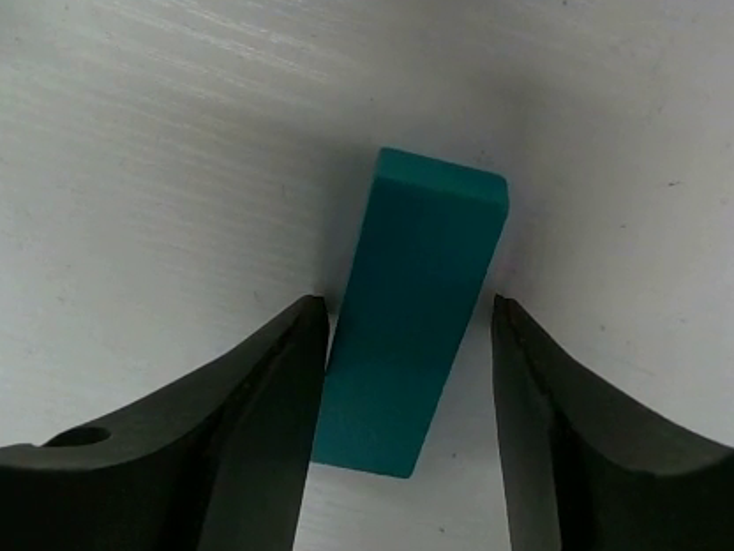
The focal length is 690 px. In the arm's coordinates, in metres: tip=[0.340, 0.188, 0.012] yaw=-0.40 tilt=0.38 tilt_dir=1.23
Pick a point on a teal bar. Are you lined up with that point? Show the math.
Teal bar: pixel (434, 214)
Where the gripper would land: (408, 315)
Error right in the image ≈ 0.005 m
Error up in the image ≈ 0.028 m
Image right, in the arm's axes = (cos(yaw), sin(yaw)) = (cos(-0.40), sin(-0.40)) = (0.921, -0.389)
Image up, in the arm's axes = (-sin(yaw), cos(yaw)) = (0.389, 0.921)
Move = error right × image right + error up × image up = 0.005 × (0.921, -0.389) + 0.028 × (0.389, 0.921) = (0.015, 0.024) m
New position = tip + move = (0.340, 0.188) + (0.015, 0.024) = (0.355, 0.212) m
Length of the move = √(0.015² + 0.024²) = 0.028 m
Lined up (within 0.02 m)? 0.028 ≥ 0.02, so no
